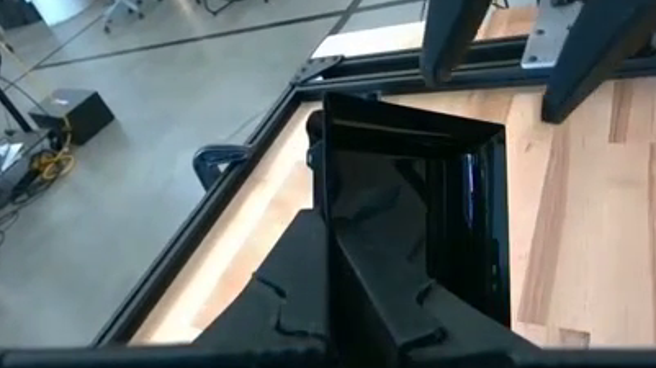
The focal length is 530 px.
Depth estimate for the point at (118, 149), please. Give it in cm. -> 277.8 cm
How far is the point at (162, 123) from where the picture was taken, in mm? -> 2820 mm
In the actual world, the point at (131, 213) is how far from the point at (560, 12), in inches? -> 80.5 in
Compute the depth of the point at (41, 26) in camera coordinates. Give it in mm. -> 4856 mm
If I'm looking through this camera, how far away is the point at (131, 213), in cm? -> 226.4 cm
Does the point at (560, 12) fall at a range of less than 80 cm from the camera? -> yep
